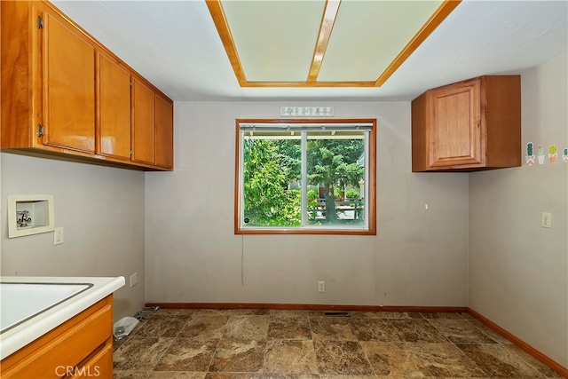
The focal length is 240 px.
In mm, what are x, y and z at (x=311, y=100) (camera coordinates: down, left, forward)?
(-977, -298, 2695)

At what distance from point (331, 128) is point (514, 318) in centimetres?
244

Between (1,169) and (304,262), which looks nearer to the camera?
(1,169)

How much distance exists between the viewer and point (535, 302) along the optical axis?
1980mm

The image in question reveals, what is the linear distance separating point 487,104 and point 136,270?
3.70 m

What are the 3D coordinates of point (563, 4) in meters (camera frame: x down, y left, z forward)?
(-0.99, -1.50, 1.32)

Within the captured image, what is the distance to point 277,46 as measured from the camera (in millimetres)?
1730

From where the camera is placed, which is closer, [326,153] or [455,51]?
[455,51]

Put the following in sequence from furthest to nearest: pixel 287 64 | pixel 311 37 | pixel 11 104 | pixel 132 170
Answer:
pixel 132 170 > pixel 287 64 > pixel 311 37 > pixel 11 104

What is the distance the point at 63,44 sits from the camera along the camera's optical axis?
1.36 metres

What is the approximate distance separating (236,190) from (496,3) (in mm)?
2420

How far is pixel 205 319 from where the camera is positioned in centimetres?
251

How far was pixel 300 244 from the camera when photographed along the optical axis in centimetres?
275

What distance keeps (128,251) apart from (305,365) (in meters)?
1.98

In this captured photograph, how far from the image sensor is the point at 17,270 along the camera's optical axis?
1.46 meters

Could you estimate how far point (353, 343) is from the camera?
84.4 inches

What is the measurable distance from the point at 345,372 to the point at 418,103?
2.55 metres

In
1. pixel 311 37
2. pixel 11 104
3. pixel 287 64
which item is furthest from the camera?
pixel 287 64

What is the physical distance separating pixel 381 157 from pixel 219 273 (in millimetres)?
2224

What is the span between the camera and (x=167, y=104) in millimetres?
2598

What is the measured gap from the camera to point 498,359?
6.38 ft

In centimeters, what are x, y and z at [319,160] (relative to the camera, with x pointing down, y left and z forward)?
(-34, -41, 285)

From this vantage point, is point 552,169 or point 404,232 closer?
point 552,169
